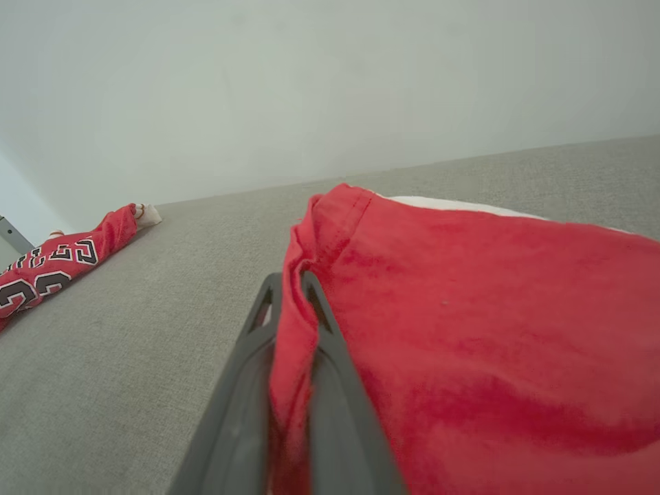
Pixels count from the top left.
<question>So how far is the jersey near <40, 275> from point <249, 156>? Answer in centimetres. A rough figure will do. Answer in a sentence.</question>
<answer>The direct distance between the jersey near <40, 275> and point <249, 156> works out to 39 centimetres.</answer>
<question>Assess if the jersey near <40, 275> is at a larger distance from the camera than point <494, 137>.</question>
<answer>No.</answer>
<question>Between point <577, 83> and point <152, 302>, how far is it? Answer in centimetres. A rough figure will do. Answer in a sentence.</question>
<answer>Between point <152, 302> and point <577, 83>, the distance is 54 centimetres.</answer>
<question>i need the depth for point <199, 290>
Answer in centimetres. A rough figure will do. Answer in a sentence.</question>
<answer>The distance between the lens and point <199, 290> is 29 centimetres.</answer>
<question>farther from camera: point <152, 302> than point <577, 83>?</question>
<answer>No.</answer>
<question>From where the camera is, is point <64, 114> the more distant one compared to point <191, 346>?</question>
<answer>Yes.</answer>
